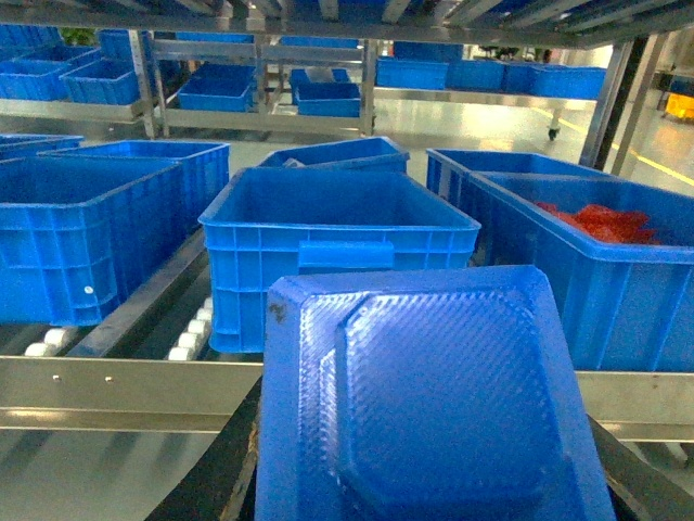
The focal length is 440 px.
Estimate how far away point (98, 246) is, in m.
0.560
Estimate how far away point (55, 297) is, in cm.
56.0
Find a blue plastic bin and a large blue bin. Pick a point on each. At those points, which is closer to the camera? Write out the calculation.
Blue plastic bin: pixel (423, 396), depth ~ 6.4 cm
Large blue bin: pixel (625, 295), depth ~ 47.9 cm
Compare the depths: 6.4 < 47.9
Closer: blue plastic bin
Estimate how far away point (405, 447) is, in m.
0.062
